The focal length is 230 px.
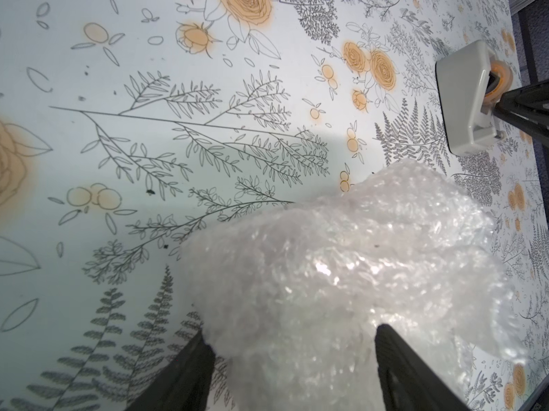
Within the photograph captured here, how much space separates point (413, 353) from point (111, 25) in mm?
188

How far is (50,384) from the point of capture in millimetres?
97

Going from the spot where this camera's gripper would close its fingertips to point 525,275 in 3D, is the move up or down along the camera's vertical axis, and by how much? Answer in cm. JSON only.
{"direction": "down", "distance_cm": 5.3}

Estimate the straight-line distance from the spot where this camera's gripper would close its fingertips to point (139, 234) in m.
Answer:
0.083

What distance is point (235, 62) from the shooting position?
151 millimetres

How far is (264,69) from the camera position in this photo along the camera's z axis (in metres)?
0.160

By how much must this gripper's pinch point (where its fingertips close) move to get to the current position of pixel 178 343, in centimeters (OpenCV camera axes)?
(-5.4, 1.3, 2.2)

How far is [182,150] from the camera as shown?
0.425 feet

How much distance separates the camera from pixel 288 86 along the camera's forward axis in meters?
0.168

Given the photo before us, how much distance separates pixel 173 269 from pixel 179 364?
0.053m

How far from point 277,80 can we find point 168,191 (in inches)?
4.06

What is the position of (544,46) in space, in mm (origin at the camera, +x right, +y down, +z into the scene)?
(614, -341, 475)

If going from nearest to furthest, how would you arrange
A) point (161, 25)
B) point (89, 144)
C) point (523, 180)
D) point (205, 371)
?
point (205, 371) → point (89, 144) → point (161, 25) → point (523, 180)

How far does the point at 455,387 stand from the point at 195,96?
0.665 ft

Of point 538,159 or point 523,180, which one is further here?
point 538,159

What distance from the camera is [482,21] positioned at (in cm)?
38.7

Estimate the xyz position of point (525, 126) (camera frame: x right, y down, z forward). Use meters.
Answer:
(0.286, -0.085, 0.240)

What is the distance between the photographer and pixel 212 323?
95mm

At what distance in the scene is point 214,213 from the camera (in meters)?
0.133

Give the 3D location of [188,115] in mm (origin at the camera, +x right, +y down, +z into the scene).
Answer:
(-47, -47, 133)

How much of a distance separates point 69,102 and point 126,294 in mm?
84

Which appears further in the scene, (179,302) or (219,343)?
(179,302)

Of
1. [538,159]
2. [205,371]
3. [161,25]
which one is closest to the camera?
[205,371]

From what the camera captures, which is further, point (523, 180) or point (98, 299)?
point (523, 180)

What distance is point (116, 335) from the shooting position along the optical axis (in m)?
0.107

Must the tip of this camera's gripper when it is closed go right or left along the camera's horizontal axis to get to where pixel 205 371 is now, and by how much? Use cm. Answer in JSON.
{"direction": "left", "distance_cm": 3.3}

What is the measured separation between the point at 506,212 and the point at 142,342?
47.8cm
